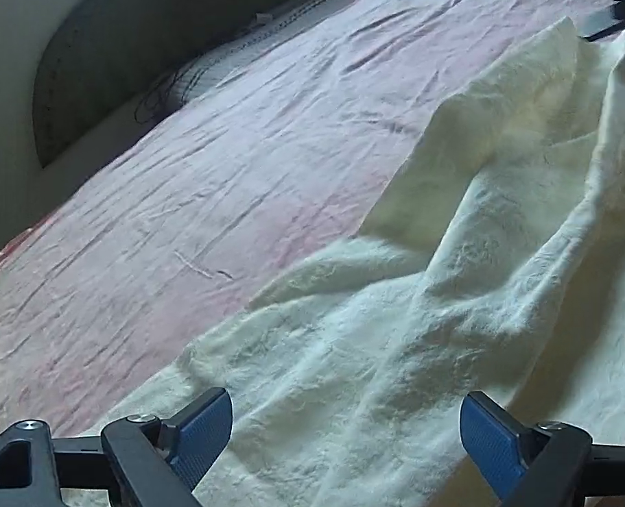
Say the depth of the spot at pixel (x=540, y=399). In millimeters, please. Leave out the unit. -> 166
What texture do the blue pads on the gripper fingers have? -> They have a fine ridged or gridded texture.
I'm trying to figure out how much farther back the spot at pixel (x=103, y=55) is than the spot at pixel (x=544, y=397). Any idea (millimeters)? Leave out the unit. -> 1109
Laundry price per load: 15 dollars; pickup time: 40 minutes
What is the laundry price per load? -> 15 dollars
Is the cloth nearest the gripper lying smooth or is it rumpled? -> It is rumpled, with raised folds and creases.
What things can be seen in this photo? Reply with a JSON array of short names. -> ["pale cream cloth", "pink sheet", "gripper fingers", "dark rounded panel", "grey rolled or cushion-like item"]
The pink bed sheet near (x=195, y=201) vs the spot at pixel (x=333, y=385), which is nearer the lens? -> spot at pixel (x=333, y=385)
